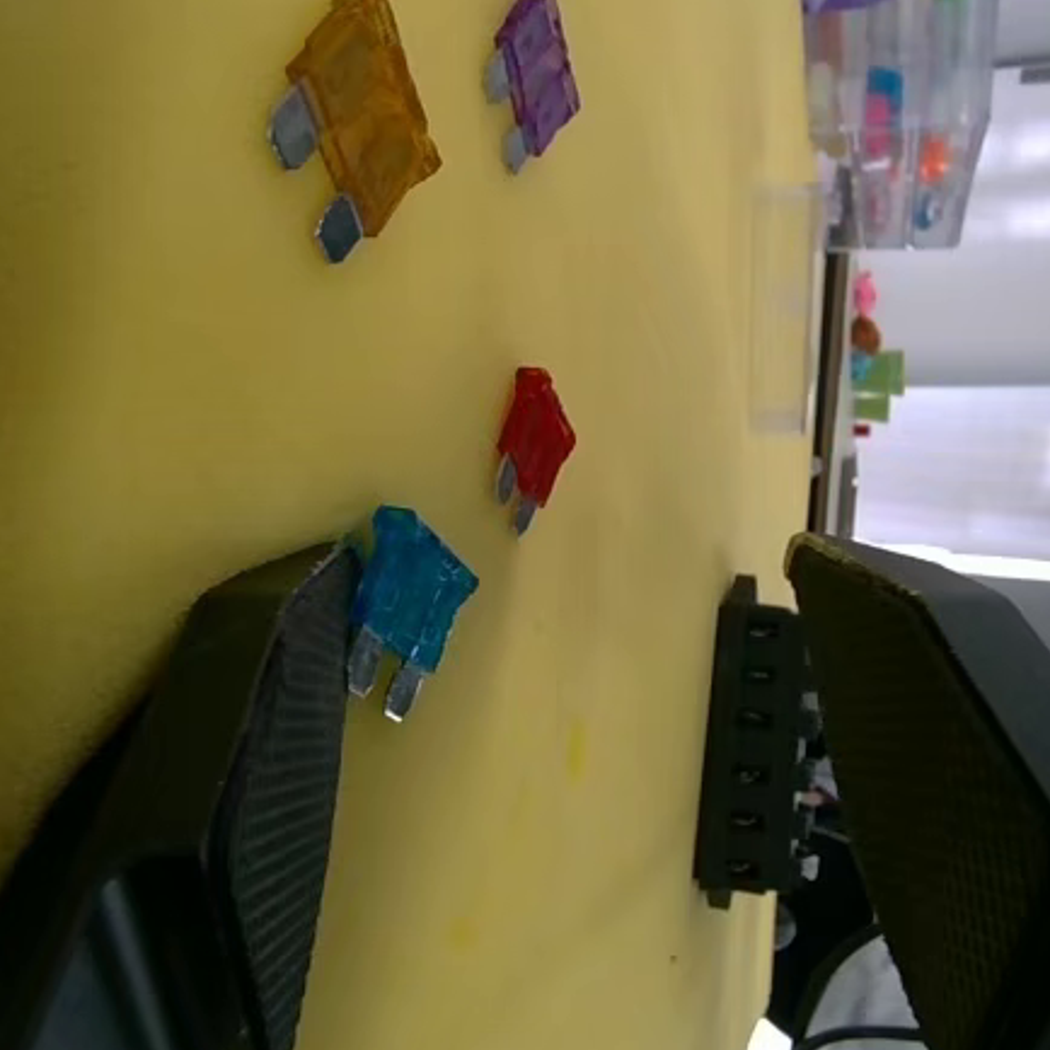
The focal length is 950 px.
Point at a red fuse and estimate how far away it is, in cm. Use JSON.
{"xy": [535, 443], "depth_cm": 13.4}
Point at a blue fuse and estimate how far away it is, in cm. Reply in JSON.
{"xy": [412, 593], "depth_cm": 9.6}
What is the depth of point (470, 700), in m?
0.12
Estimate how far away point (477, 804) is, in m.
0.13
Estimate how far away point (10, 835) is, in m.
0.06
